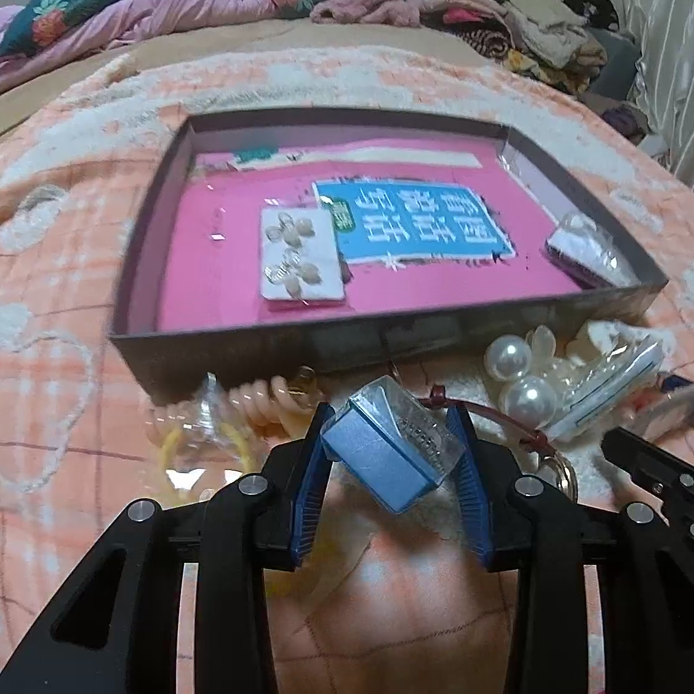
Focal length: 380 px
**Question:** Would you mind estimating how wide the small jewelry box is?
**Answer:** 3.0 centimetres

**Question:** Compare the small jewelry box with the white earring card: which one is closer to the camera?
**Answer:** the small jewelry box

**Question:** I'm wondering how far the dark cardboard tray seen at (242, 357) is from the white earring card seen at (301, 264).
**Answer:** 6.8 centimetres

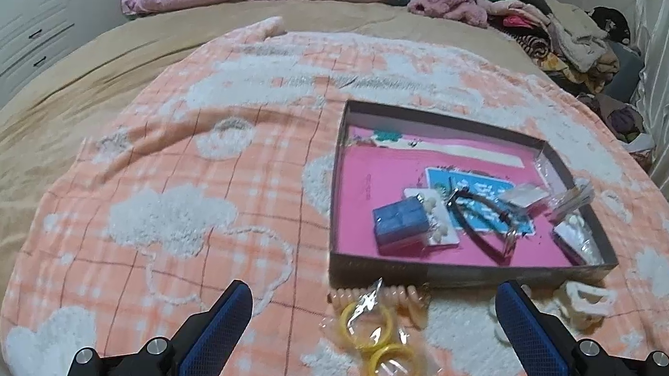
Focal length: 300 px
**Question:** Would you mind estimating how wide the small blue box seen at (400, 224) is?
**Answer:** 4.4 centimetres

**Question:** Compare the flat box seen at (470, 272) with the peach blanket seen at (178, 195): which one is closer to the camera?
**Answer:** the flat box

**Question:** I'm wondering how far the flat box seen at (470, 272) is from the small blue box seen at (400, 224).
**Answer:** 6.6 centimetres

